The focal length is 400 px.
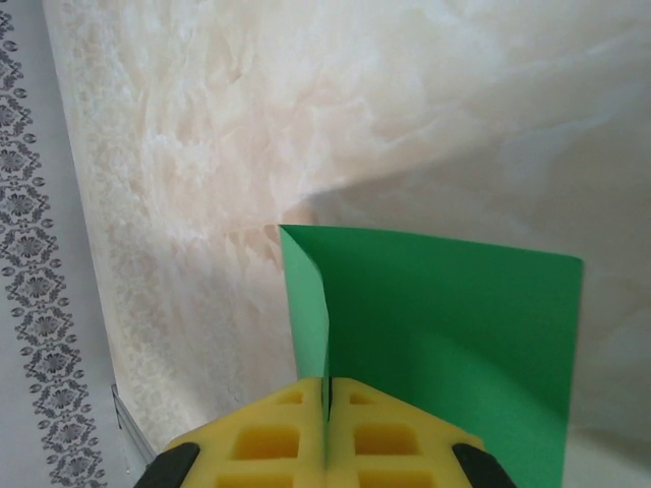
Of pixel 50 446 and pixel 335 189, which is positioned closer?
pixel 335 189

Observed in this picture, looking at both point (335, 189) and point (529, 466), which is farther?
point (335, 189)

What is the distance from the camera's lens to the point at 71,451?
0.621 metres

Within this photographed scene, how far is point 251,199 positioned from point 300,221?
0.037m

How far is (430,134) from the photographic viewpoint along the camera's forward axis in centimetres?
10.4

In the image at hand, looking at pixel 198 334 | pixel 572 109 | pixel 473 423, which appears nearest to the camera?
pixel 572 109

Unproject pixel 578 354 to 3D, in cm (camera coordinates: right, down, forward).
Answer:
(5.4, 2.3, 8.5)

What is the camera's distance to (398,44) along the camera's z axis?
0.106 meters

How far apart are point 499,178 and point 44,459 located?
2.510ft

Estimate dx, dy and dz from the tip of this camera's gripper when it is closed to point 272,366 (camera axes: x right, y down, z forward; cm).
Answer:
(-2.7, 2.3, 10.3)

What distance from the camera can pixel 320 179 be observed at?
14.2 cm

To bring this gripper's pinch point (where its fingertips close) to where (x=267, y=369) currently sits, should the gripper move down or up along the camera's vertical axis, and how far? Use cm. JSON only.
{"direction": "down", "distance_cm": 2.6}

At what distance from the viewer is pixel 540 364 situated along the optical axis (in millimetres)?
90

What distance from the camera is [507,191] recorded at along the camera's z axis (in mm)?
91

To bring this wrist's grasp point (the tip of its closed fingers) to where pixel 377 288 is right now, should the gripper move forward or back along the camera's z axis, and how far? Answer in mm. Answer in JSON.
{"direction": "forward", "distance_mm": 30}

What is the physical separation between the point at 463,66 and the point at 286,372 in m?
0.146

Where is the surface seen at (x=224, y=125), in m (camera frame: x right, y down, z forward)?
(-0.048, -0.058, 0.190)

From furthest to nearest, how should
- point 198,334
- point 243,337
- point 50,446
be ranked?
point 50,446 > point 198,334 > point 243,337

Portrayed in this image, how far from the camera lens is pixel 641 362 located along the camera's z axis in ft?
0.251

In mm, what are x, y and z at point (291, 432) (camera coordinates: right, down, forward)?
(-6, 32, 70)

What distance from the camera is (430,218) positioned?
108mm

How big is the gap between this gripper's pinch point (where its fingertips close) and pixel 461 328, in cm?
3.9

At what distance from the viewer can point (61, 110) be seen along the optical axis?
566mm

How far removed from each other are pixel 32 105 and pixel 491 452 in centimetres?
68.0

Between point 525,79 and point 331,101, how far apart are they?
2.48 inches

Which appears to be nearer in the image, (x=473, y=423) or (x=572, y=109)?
(x=572, y=109)

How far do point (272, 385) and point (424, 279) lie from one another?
12.1 centimetres
